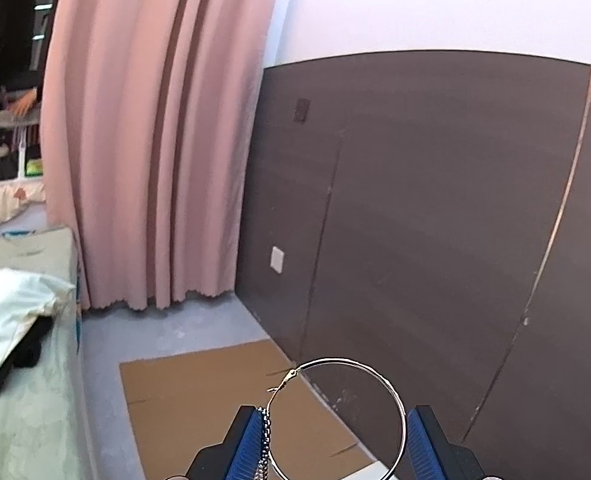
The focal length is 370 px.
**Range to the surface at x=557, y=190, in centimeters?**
about 57.9 centimeters

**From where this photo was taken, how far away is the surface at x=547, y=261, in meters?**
about 0.597 meters

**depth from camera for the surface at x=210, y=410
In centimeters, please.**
about 113.4 centimeters

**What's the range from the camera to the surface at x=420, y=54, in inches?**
about 34.4 inches

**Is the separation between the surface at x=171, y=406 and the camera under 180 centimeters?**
yes

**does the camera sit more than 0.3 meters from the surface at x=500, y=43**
yes

